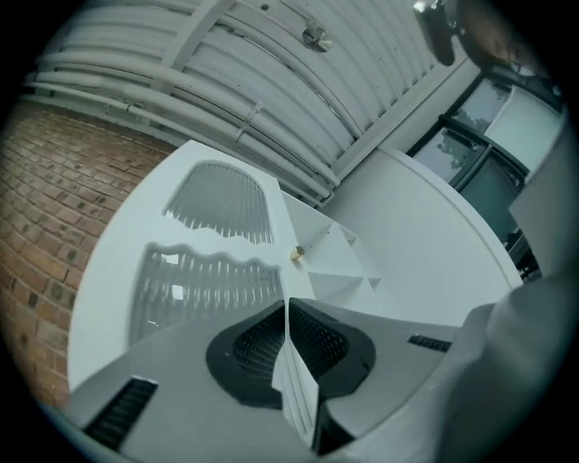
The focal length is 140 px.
What's farther from the viewpoint: the knob at pixel (297, 256) or point (330, 271)?
[a] the knob at pixel (297, 256)
[b] point (330, 271)

[b] point (330, 271)

What's the distance between point (327, 249) and the knob at pixel (297, 256)?
[a] 287 mm
[b] 169 mm
[c] 487 mm
[d] 827 mm

[c] 487 mm

Is point (245, 246) at less than 80 mm from the camera?
[a] No
[b] Yes

[a] No

Depth to point (260, 273), please.
[a] 274 mm
[b] 187 mm

[b] 187 mm

Depth to point (242, 174), please.
[a] 321 mm
[b] 152 mm
[c] 34 mm
[d] 72 mm

[a] 321 mm

Work out how far point (317, 146) is from the camera's viewpoint.
[a] 1325 mm
[b] 1944 mm

[a] 1325 mm

Which is closer: point (327, 249), point (302, 165)?
[a] point (327, 249)
[b] point (302, 165)

[a] point (327, 249)

